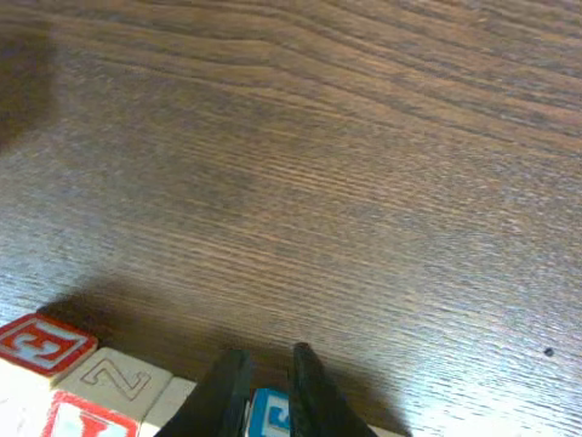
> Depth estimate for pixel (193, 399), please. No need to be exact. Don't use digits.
six centimetres
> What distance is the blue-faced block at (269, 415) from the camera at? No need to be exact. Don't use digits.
thirteen centimetres
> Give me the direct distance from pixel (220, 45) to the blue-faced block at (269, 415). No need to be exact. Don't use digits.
thirteen centimetres
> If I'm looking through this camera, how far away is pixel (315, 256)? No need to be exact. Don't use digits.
fourteen centimetres
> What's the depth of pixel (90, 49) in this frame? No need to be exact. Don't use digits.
thirteen centimetres
